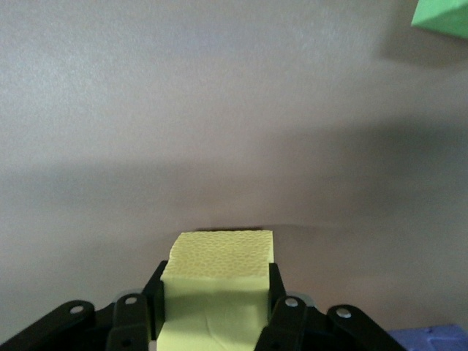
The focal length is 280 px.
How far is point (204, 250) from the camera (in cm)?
15.4
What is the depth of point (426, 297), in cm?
20.5
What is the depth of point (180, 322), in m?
0.13
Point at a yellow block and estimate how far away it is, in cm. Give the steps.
Position in the image: (215, 277)
Endpoints: (164, 290), (268, 290)
Span in the image = 268 - 164 = 104 px
True span: about 4.8 cm
Distance from the camera = focal length * true span / span in the image = 280 * 4.8 / 104 = 12.9 cm
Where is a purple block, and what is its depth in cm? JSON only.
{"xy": [444, 338], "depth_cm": 20.2}
